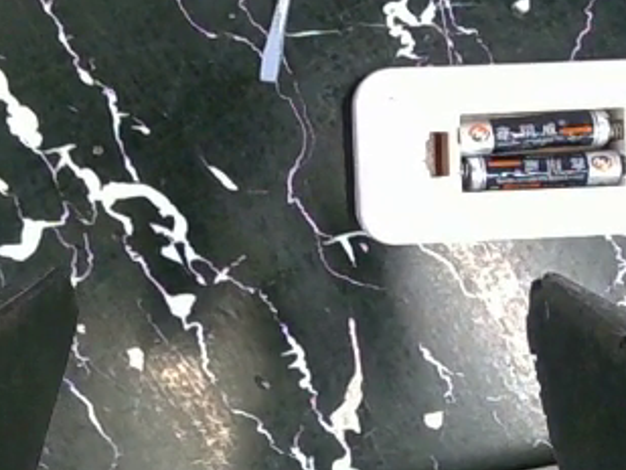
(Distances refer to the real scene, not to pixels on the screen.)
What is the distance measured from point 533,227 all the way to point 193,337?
0.103 metres

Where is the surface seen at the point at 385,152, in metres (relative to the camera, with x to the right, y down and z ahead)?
(0.020, -0.022, 0.214)

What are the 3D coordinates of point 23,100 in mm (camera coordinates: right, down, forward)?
(-86, -40, 230)

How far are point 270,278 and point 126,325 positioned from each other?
45mm

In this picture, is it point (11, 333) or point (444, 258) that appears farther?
point (444, 258)

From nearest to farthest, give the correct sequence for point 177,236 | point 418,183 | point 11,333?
point 11,333, point 418,183, point 177,236

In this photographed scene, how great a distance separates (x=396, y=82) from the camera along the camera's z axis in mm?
215

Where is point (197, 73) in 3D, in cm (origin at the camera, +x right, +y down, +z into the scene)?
(-3.4, -4.8, 23.0)

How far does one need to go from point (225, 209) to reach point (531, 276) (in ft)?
0.304

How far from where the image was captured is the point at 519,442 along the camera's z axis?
0.788 feet

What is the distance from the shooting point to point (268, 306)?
236 millimetres

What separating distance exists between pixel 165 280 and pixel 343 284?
0.053 metres

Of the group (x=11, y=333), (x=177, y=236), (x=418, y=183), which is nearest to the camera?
(x=11, y=333)

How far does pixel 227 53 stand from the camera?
0.230 metres

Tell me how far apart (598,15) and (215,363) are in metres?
0.153

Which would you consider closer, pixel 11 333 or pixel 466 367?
pixel 11 333

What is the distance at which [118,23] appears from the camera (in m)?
0.229

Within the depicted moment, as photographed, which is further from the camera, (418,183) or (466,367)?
(466,367)

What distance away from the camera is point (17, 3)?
0.748 feet

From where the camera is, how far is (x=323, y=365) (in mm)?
237

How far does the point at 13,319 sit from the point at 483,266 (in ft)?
0.494

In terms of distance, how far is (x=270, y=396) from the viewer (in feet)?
0.781

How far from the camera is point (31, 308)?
0.418 feet
